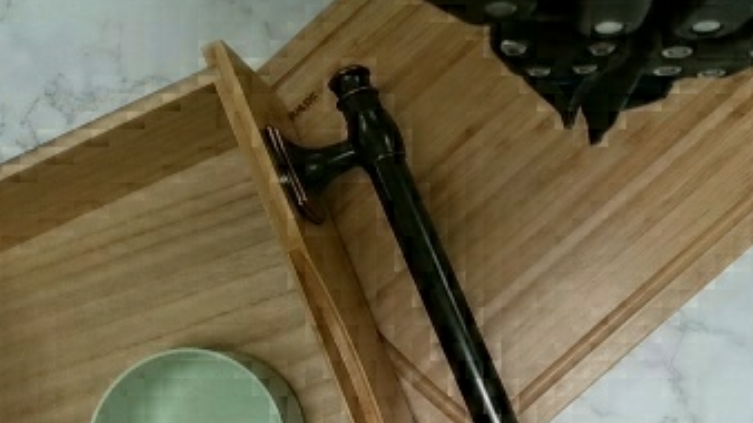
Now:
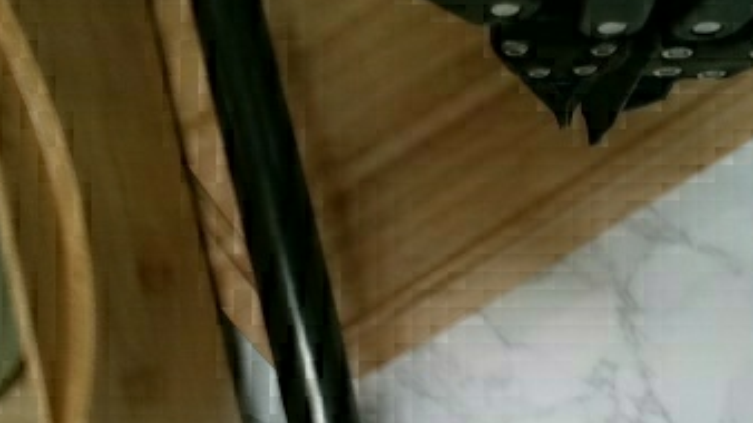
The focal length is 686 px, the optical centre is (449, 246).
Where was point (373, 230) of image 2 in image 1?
[502, 353]
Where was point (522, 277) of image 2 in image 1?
[604, 369]
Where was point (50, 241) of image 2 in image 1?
[353, 397]
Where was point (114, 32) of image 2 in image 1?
[335, 258]
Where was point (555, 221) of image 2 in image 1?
[619, 329]
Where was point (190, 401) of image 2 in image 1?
out of view
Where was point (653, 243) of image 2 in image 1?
[684, 333]
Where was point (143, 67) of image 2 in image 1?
[348, 274]
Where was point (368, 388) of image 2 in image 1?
out of view
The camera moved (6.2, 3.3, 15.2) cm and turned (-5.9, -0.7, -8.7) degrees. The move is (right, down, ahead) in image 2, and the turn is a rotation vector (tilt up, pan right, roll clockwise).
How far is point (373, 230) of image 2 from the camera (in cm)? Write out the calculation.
Same point in image 1: (502, 353)
Lens distortion: small
With the camera's turn undone = (502, 353) rotated by (5.9, 0.7, 8.7) degrees = (498, 289)
Shift in x = 498 - 373 = 125 px
Pixels from centre = 498 - 449 = 49 px
Depth = (focal length * move right - pixels from centre * move ahead) / shift = (686 * 6.2 - 49 * 15.2) / 125 = (4253.2 - 744.8) / 125 = 3508.4 / 125 = 28.1 cm
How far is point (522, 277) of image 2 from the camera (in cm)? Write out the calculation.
Same point in image 1: (604, 369)
Lens distortion: small
With the camera's turn undone = (604, 369) rotated by (5.9, 0.7, 8.7) degrees = (596, 320)
Shift in x = 596 - 522 = 74 px
Pixels from centre = 596 - 449 = 147 px
Depth = (focal length * move right - pixels from centre * move ahead) / shift = (686 * 6.2 - 147 * 15.2) / 74 = (4253.2 - 2234.4) / 74 = 2018.8 / 74 = 27.3 cm
